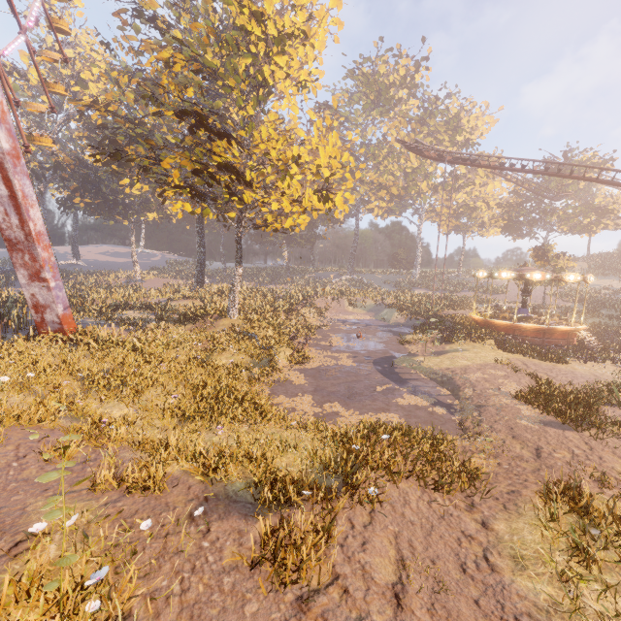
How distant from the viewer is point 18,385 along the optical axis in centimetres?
1002

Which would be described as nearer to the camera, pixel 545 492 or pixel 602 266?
pixel 545 492

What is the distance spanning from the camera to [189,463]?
20.8ft

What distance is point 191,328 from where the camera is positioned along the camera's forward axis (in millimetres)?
20578

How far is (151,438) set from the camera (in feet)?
26.7

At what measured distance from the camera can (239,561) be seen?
4.57 metres

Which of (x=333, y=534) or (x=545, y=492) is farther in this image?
(x=545, y=492)

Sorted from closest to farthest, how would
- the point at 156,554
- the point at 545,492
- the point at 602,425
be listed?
the point at 156,554 → the point at 545,492 → the point at 602,425

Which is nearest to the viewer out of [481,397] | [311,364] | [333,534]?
[333,534]

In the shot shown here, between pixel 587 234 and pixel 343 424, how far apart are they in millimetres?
64123

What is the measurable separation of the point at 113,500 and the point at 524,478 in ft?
28.1

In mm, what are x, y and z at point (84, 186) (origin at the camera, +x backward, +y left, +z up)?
(-42812, 31106, 17058)

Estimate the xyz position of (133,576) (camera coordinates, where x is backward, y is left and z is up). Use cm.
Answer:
(-398, 227, -341)

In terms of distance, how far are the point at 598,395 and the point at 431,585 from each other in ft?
39.2

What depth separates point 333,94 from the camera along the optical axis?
56.8 metres

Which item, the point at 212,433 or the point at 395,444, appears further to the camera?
the point at 212,433

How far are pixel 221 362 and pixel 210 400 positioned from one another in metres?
4.63

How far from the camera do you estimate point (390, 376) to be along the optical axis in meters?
14.9

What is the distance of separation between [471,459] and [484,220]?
61.6m

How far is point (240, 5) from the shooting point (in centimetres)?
1412

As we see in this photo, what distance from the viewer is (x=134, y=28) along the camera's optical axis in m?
28.0

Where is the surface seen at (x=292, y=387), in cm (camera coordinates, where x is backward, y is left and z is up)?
(-1291, 75, -321)

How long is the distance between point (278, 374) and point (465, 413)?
782 cm
